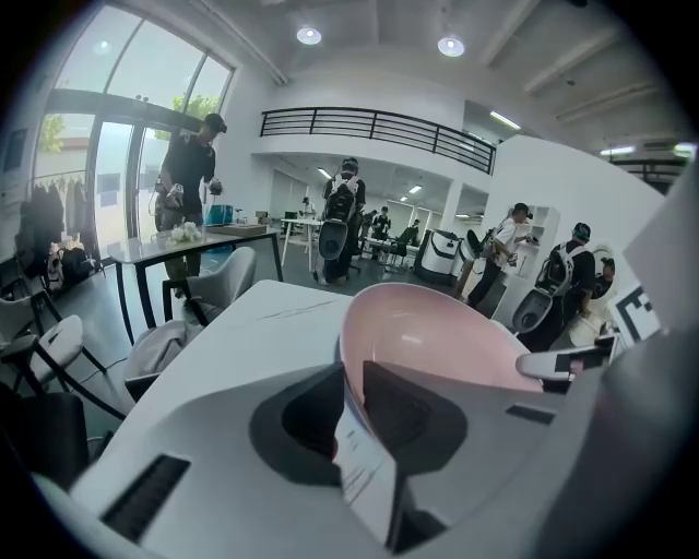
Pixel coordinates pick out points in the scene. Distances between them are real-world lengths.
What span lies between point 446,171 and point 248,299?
4.339 meters

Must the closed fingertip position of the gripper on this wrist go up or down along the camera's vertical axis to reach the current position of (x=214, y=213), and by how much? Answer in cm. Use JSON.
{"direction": "up", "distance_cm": 121.6}

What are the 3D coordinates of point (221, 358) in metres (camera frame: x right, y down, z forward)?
(-0.161, 0.097, 0.161)

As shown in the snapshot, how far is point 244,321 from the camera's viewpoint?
0.755ft

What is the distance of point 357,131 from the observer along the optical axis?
3.060 metres

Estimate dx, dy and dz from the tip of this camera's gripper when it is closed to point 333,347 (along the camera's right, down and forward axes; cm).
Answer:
(-3.4, 4.4, 11.9)

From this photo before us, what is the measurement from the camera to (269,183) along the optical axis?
14.884 feet

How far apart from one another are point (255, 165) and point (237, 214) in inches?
64.15

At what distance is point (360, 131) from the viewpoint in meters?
3.048

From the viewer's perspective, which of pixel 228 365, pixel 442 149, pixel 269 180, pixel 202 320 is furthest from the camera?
pixel 269 180

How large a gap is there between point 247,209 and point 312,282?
3.691 meters

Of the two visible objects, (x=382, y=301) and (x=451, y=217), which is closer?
(x=382, y=301)

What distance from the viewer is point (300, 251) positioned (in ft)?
11.436

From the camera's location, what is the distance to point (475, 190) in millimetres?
3049

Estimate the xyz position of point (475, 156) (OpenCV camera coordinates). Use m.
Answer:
(2.971, -2.978, 2.801)

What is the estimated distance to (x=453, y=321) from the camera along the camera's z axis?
0.192 meters

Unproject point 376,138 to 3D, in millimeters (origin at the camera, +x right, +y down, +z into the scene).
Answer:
(571, -3284, 3050)

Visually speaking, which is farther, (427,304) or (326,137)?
(326,137)

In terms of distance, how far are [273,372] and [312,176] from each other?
20.888ft

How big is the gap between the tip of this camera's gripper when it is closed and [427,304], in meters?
0.132

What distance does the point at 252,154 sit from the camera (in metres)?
3.435

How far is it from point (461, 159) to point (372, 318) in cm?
471.6

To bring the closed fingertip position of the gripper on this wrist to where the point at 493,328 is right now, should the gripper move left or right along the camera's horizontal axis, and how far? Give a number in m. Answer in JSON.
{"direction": "right", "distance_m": 0.170}

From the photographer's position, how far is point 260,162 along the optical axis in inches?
150.65

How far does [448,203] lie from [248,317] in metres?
4.206

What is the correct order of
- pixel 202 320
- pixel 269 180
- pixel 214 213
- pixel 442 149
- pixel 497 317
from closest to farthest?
pixel 202 320
pixel 497 317
pixel 214 213
pixel 442 149
pixel 269 180

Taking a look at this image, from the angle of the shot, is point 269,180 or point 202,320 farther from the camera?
point 269,180
